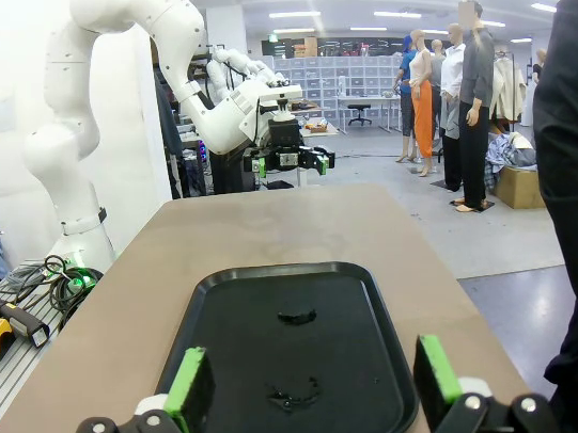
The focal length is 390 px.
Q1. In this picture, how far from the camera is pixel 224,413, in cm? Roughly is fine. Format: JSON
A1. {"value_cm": 34}

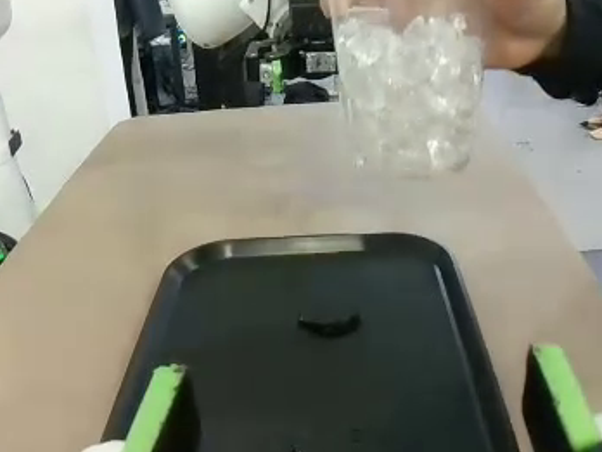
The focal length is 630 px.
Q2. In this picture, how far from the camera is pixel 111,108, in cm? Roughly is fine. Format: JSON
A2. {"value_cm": 186}

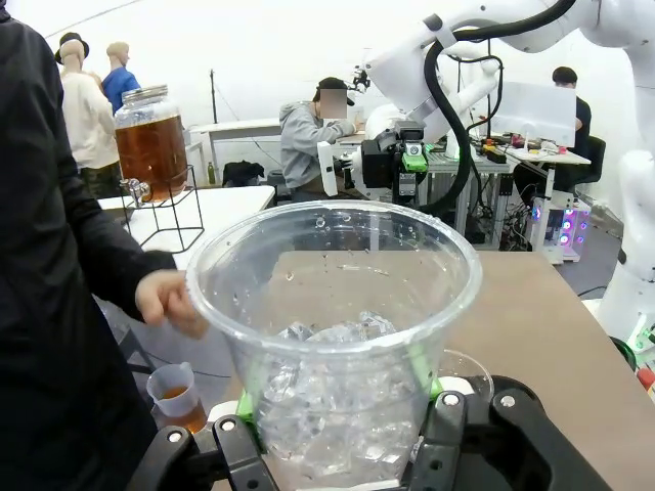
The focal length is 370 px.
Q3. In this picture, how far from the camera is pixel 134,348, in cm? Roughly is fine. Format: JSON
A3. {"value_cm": 137}

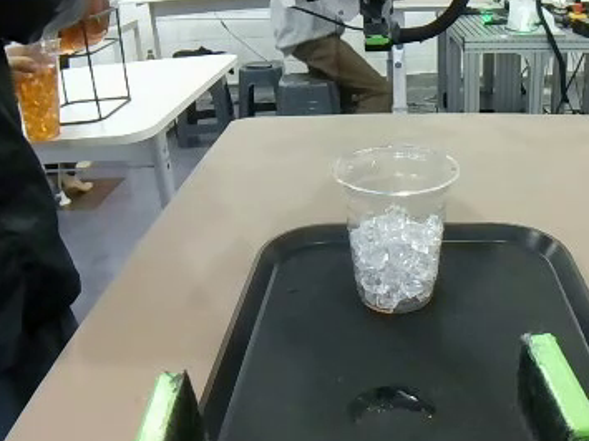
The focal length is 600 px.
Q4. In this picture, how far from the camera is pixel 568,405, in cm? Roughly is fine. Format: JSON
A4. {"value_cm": 10}

